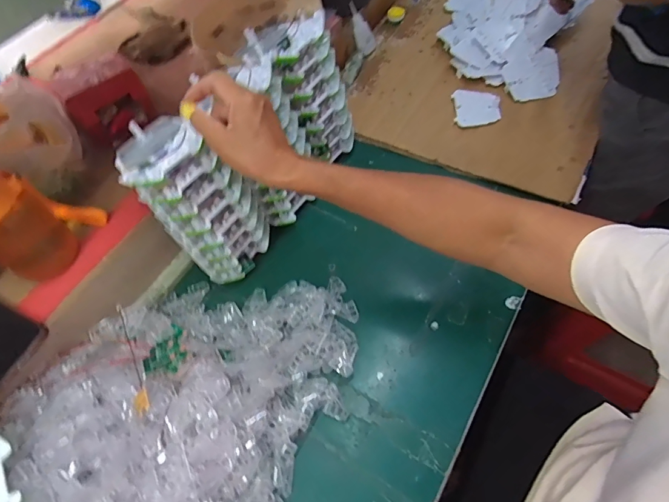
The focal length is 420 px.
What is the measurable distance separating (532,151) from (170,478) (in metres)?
0.62

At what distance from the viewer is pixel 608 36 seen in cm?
63.2

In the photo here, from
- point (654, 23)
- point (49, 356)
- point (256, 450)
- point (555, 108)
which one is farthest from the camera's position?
point (555, 108)

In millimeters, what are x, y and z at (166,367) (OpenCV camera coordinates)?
(-181, 126, 448)

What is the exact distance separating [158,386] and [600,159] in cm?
67.4

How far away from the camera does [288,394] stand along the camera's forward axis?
464 mm

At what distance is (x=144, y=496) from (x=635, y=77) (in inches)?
29.36

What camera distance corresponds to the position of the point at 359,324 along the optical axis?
1.662ft

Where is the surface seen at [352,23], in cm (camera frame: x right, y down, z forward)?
(3.2, -41.2, 75.4)

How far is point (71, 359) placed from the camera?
46.1cm

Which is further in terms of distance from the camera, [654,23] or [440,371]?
[654,23]

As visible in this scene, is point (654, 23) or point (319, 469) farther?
point (654, 23)

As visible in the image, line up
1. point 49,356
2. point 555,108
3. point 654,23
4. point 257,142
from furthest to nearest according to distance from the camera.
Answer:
point 555,108
point 654,23
point 49,356
point 257,142

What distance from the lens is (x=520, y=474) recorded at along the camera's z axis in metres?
0.56

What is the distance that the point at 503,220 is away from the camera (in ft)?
1.20

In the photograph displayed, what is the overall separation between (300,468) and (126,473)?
16.5 cm

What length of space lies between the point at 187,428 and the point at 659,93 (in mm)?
675

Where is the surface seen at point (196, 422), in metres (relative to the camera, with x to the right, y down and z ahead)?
(-0.135, 0.166, 0.403)

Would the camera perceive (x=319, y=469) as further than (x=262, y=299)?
No

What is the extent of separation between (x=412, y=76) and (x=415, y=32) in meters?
0.15

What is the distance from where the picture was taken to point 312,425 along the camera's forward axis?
1.478ft

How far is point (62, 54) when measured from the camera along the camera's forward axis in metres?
0.72

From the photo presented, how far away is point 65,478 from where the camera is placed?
38.4 centimetres
